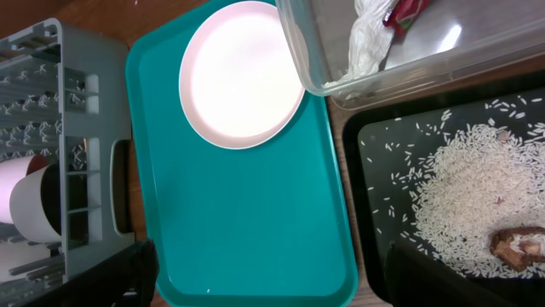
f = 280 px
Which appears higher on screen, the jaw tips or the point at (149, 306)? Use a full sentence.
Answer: In the image, the jaw tips appear higher than the point at (149, 306).
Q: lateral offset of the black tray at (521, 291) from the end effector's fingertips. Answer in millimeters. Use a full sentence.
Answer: Lining my fingers up with the black tray at (521, 291) takes a sideways move of 223 mm right.
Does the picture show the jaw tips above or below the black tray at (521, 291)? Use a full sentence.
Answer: In the picture, the jaw tips are above the black tray at (521, 291).
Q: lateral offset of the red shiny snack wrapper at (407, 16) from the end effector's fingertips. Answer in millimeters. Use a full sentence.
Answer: Lining my fingers up with the red shiny snack wrapper at (407, 16) takes a sideways move of 130 mm right.
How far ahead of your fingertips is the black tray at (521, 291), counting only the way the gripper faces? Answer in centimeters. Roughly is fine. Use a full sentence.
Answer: In the pointing direction, the distance still to close between the jaws and the black tray at (521, 291) is 10 cm.
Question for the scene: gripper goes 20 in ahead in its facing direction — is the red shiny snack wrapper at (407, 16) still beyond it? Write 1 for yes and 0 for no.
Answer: 0
